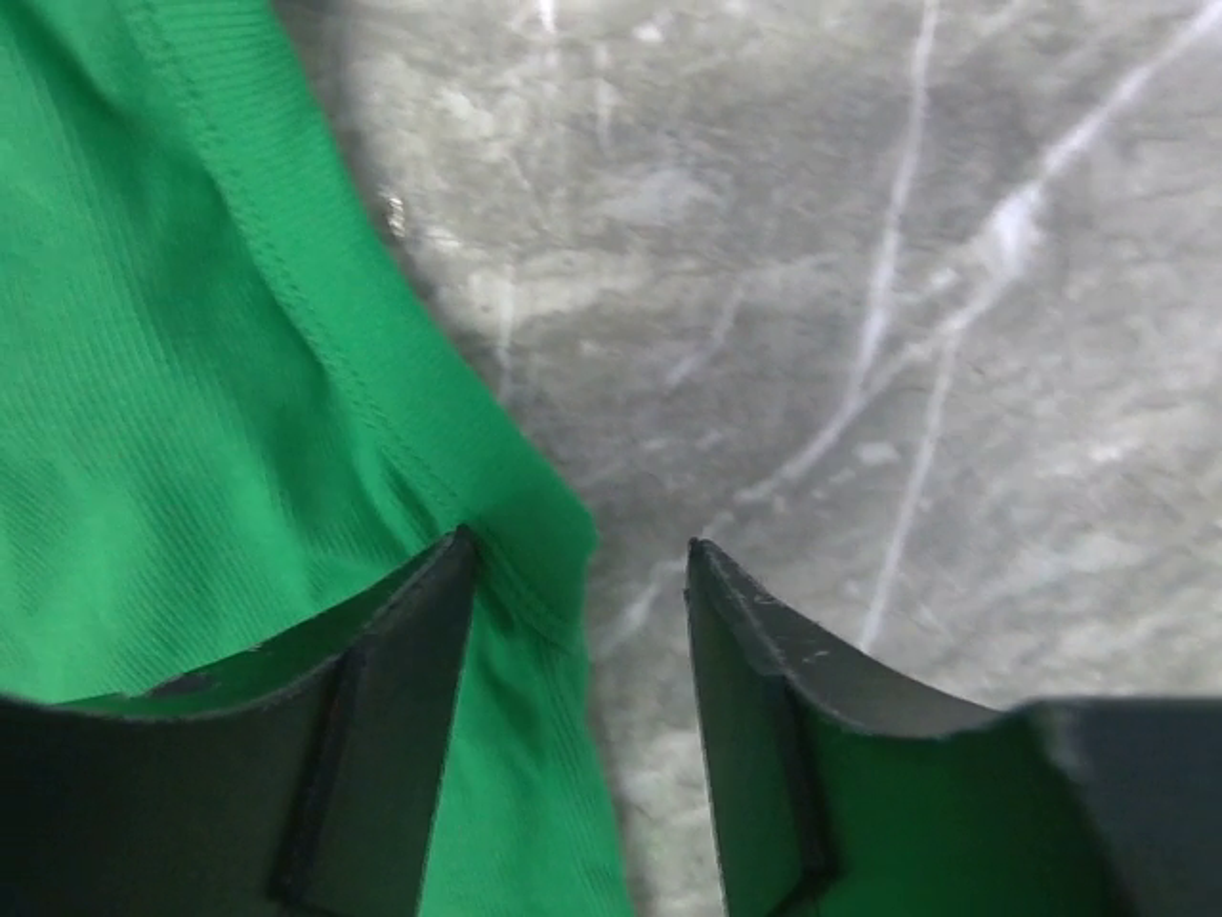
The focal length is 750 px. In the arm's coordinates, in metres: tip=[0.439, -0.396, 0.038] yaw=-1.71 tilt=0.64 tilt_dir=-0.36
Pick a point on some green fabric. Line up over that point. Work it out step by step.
Green fabric: pixel (243, 425)
Spot straight below the gripper: (573, 536)
Offset right in the image ≈ -0.062 m
Offset up in the image ≈ 0.027 m
Image right, in the arm's axes = (cos(yaw), sin(yaw)) = (cos(-1.71), sin(-1.71)) = (-0.139, -0.990)
Image up, in the arm's axes = (-sin(yaw), cos(yaw)) = (0.990, -0.139)
Move = offset right * image right + offset up * image up = -0.062 * (-0.139, -0.990) + 0.027 * (0.990, -0.139) = (0.035, 0.058) m
Goal = tip + move = (0.439, -0.396) + (0.035, 0.058) = (0.474, -0.338) m
Length of the move = sqrt(0.035^2 + 0.058^2) = 0.068 m
Lined up already (within 0.02 m)? 0.068 >= 0.02, so no
